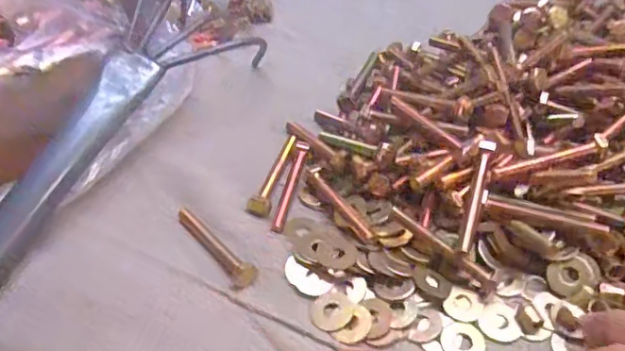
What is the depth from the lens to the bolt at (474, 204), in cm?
29.7
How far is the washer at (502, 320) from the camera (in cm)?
28.2
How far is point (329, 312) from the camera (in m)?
0.284
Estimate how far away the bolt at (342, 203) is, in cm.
32.2
